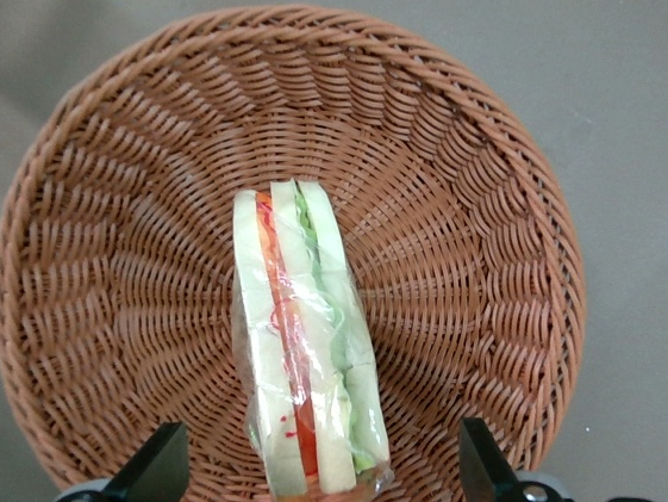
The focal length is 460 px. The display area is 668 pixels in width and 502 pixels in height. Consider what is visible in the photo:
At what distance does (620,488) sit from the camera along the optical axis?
0.273 m

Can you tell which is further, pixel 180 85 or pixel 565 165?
pixel 565 165

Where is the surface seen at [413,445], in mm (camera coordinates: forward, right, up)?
(266, 47, -113)

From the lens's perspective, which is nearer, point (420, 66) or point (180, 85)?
point (420, 66)

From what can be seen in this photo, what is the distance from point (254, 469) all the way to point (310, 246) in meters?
0.153

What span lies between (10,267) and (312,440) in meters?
0.179

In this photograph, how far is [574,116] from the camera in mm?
263

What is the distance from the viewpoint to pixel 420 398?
26.5 cm

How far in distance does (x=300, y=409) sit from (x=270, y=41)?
16.7 cm

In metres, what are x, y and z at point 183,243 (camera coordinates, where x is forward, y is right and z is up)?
(0.269, -0.086, 0.004)

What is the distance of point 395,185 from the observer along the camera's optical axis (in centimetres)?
25.8

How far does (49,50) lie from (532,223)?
29.5cm

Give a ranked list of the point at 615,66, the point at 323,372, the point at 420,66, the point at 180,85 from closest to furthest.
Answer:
the point at 323,372, the point at 420,66, the point at 180,85, the point at 615,66

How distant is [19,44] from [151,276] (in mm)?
162

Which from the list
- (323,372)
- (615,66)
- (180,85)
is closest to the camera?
(323,372)

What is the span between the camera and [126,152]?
25.4 centimetres

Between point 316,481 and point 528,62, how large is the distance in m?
0.246

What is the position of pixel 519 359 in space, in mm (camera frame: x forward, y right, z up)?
(233, 96, -56)

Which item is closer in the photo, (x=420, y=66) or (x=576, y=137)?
(x=420, y=66)

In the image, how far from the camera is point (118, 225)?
0.912ft

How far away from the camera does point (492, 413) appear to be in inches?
9.41

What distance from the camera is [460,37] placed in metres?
0.265

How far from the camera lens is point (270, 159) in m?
0.259
